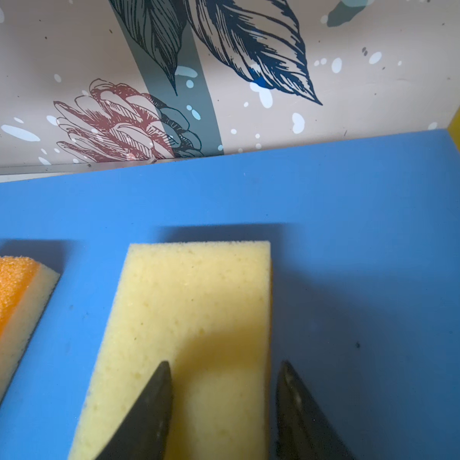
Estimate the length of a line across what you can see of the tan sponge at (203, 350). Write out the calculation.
Actual size ~ 6.6 cm
Edge pixels: (100, 350), (270, 350)
Size in the image = 270 - 100 = 170 px
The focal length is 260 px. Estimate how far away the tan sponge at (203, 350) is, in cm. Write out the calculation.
Distance from the camera = focal length * actual size / size in the image = 260 * 6.6 / 170 = 10.1 cm
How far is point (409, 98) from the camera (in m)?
0.306
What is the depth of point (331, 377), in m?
0.102
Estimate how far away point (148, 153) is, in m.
0.448
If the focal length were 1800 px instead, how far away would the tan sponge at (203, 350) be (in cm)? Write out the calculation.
Distance from the camera = focal length * actual size / size in the image = 1800 * 6.6 / 170 = 69.9 cm
